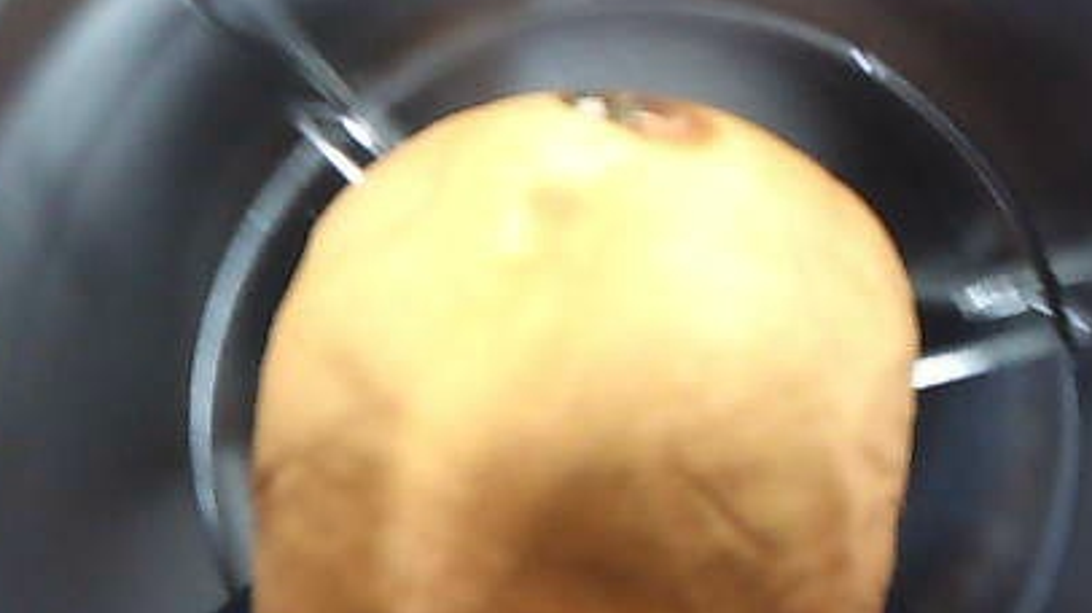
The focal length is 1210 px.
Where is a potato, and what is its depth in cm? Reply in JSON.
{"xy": [582, 490], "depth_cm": 7.4}
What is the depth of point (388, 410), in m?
0.075
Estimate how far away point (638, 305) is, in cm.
7.5
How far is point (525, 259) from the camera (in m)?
0.076
